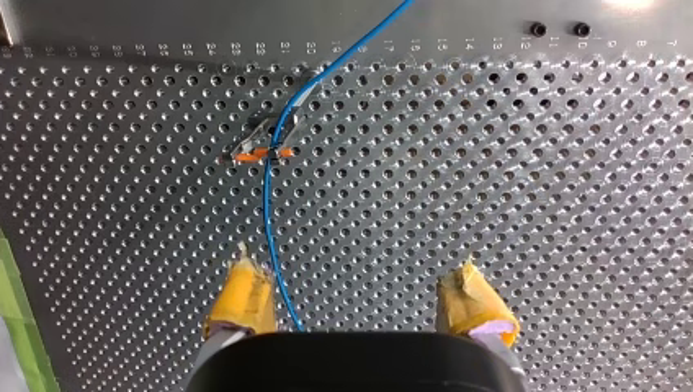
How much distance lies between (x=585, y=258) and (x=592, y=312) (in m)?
0.062

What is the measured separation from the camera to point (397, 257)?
0.462m

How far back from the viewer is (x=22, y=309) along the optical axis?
0.553 metres

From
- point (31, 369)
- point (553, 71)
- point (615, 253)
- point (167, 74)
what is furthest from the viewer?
point (31, 369)

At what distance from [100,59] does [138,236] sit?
170 millimetres

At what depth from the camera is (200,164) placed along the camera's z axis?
44.0cm

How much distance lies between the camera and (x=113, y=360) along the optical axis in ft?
1.888

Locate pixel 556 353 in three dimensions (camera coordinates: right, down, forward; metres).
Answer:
(0.208, 0.144, 0.493)

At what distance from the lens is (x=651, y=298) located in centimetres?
45.3

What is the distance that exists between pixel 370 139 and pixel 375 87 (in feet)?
0.143

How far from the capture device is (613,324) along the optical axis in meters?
0.470

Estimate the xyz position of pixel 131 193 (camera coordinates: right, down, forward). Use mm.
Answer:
(-203, -15, 463)

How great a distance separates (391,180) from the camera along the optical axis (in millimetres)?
425

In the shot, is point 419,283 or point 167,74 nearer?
point 167,74

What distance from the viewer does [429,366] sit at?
81 millimetres

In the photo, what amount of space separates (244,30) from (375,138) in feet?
0.434

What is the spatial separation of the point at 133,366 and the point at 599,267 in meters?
0.511

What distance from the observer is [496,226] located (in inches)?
17.11

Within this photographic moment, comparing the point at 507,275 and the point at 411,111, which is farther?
the point at 507,275

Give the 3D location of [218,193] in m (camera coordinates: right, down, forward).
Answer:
(-0.120, -0.015, 0.452)

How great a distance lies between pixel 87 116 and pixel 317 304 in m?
0.274

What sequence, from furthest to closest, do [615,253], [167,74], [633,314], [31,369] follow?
1. [31,369]
2. [633,314]
3. [615,253]
4. [167,74]
